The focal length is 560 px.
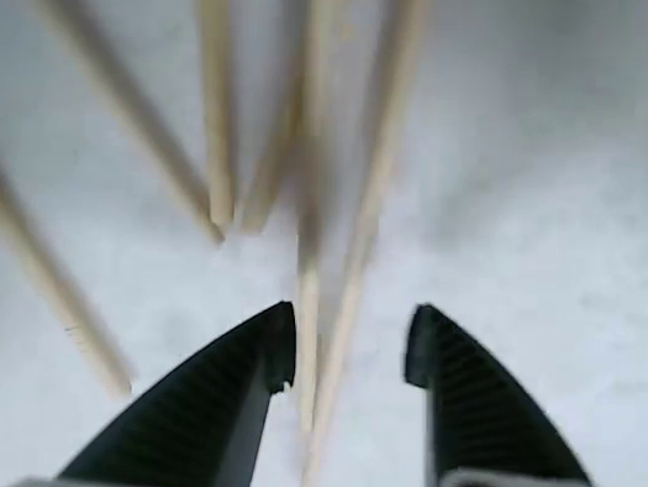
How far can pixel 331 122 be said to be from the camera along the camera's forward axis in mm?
124

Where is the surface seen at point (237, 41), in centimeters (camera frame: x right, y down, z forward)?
(-1.8, -4.2, 11.6)

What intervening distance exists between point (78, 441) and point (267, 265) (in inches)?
3.25

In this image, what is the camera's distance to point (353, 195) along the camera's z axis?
13.1 centimetres

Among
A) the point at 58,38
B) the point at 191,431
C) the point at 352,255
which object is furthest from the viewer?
the point at 352,255

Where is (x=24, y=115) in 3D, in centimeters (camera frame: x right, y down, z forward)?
(-6.5, -2.8, 12.3)

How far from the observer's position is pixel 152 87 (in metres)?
0.120

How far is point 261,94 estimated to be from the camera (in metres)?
0.121

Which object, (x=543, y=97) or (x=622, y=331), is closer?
(x=543, y=97)

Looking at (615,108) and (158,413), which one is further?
(615,108)

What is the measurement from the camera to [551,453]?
84mm

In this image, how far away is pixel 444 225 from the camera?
0.134 m

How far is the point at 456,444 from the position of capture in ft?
0.289

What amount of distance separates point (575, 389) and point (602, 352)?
14mm

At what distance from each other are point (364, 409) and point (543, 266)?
6.3 centimetres

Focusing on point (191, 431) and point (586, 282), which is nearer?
point (191, 431)

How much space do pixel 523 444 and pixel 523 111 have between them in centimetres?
7.2

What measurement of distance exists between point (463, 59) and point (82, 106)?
3.24 inches

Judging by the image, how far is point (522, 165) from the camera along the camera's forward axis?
12.8 centimetres

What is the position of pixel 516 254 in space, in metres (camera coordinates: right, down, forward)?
(0.048, 0.003, 0.138)

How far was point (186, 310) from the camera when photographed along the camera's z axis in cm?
14.5

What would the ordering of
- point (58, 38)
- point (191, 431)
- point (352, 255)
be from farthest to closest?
point (352, 255)
point (58, 38)
point (191, 431)

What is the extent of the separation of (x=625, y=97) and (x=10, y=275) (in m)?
0.150
